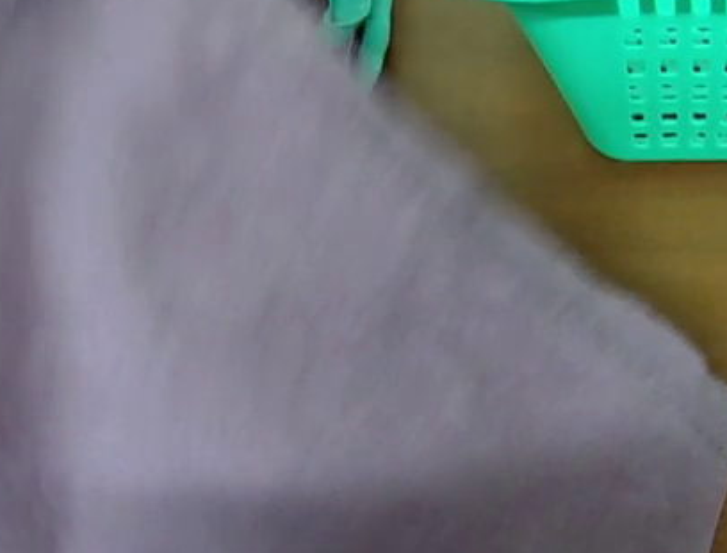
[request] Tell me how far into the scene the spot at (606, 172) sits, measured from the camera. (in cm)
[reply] 26.3 cm
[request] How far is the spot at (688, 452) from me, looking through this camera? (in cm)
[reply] 18.9 cm
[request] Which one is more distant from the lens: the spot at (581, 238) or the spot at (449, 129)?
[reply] the spot at (449, 129)
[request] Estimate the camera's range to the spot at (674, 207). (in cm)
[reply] 24.5 cm
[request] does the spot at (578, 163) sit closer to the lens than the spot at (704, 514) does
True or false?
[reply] false
